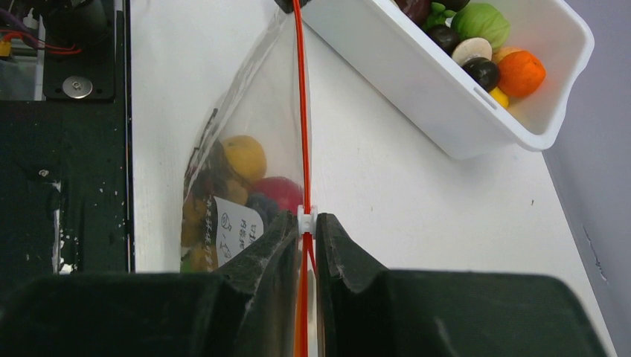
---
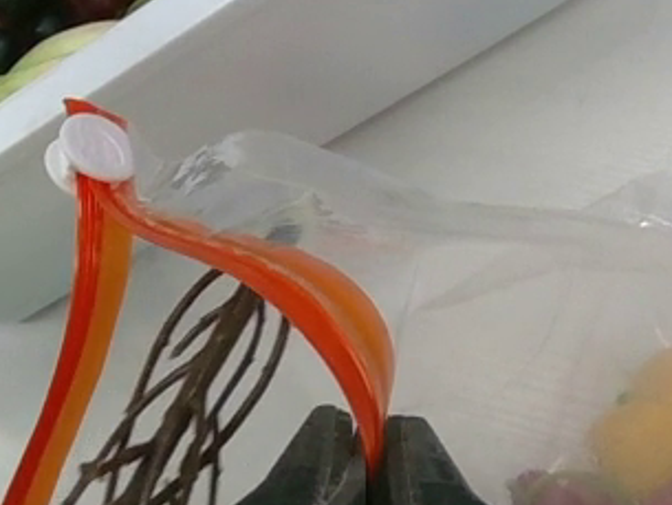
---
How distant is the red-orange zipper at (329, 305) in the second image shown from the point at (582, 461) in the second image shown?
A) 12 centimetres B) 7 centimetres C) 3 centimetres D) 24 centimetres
D
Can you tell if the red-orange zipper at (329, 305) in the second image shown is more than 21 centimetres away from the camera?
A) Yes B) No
B
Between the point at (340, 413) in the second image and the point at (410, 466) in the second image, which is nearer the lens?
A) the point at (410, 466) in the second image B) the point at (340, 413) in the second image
A
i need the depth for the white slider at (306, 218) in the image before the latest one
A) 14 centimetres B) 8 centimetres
A
